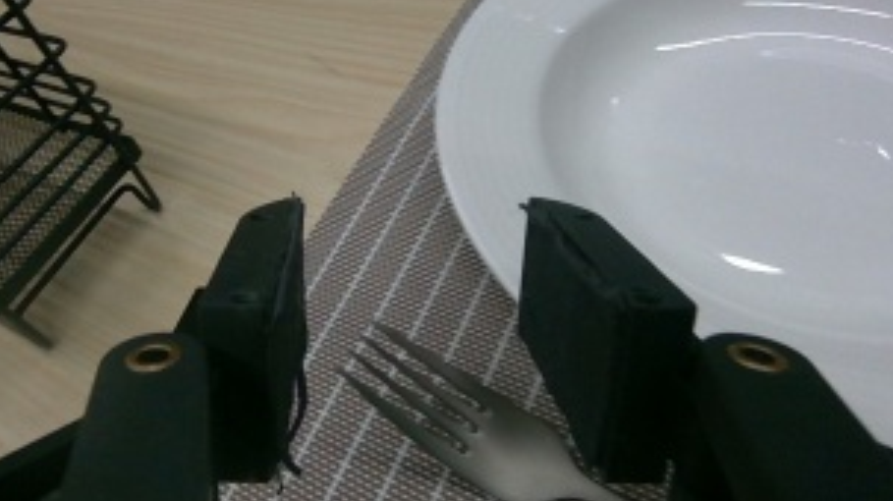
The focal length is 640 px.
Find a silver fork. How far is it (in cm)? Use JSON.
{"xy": [499, 449], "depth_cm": 16.1}
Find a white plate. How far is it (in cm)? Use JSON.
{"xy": [711, 81], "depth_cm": 22.0}
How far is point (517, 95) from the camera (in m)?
0.20
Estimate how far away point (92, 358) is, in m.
0.21
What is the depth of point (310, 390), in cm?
18.8
